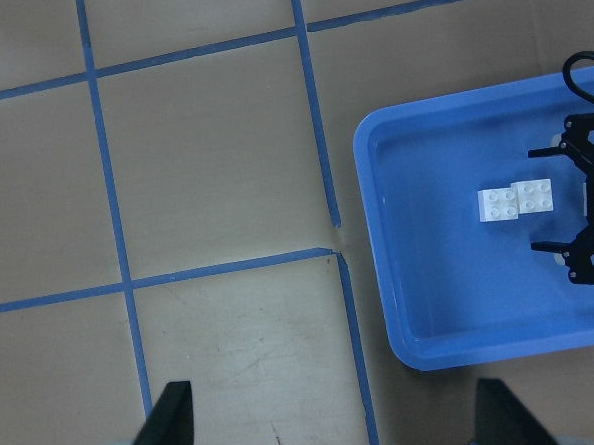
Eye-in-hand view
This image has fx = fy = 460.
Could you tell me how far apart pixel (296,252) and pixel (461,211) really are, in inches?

Roughly 7.1 in in a straight line.

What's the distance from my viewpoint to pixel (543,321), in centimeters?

It's roughly 47.9 cm from the lens.

